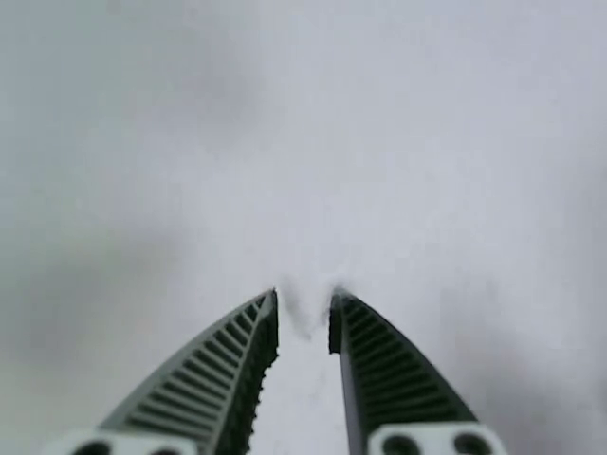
> how far is it pixel (248,310) to pixel (544,95)
(Unit: centimetres) Reply in plain English.
It's about 17.3 cm.
> Estimate the real-world distance between pixel (235,131) and pixel (331,439). (Unit: centimetres) Reply in plain English.
Roughly 16.0 cm.
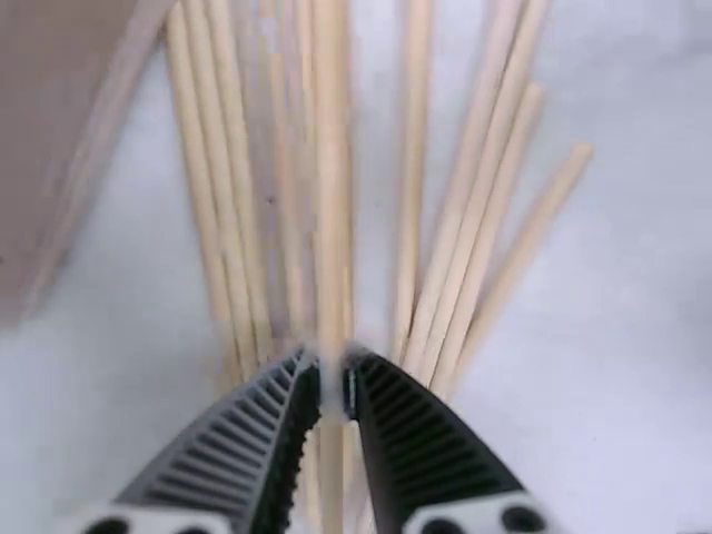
> how far is it pixel (579,104) to pixel (531,427)
(Unit: centimetres) Reply in plain English.
It's about 10.9 cm.
> Estimate the real-world distance between pixel (541,462) and pixel (97,414). (Unit: centimetres) Reply in plain English.
Roughly 16.1 cm.
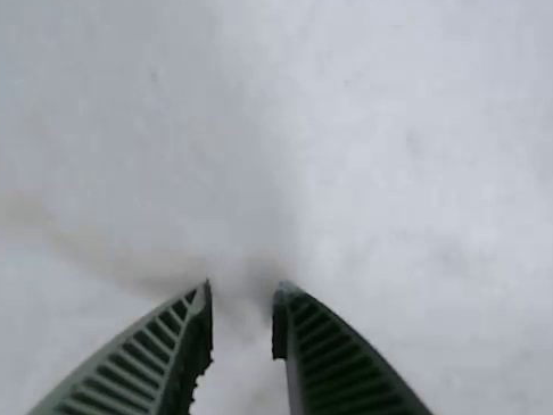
> how far is it pixel (437,347) to pixel (347,126)
(Unit: centimetres) Reply in plain English.
It's about 6.5 cm.
> Estimate the real-world distance between pixel (26,297) and pixel (163,65). (Unit: centimetres) Reply in plain English.
Roughly 6.7 cm.
